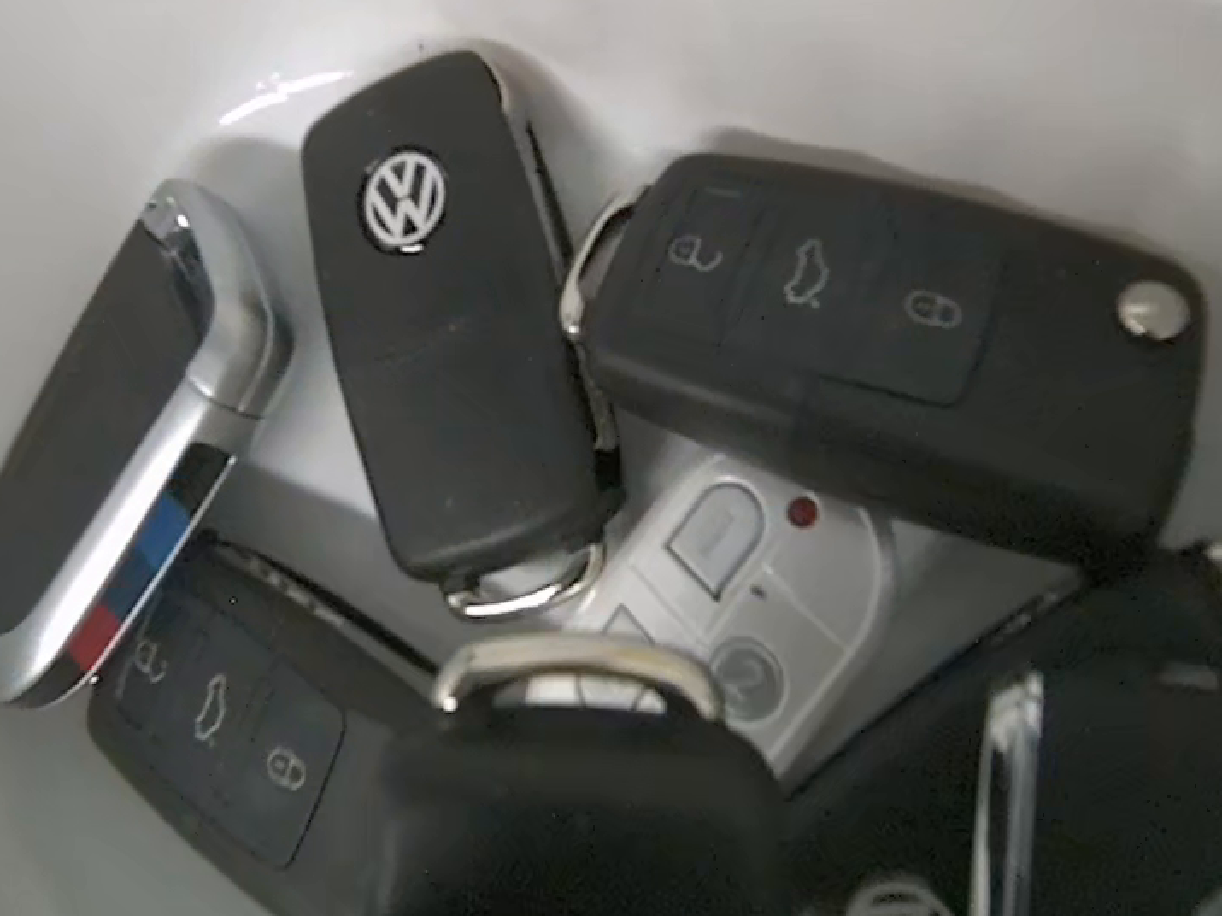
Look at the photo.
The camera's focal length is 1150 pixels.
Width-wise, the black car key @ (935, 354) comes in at 3.3 cm.
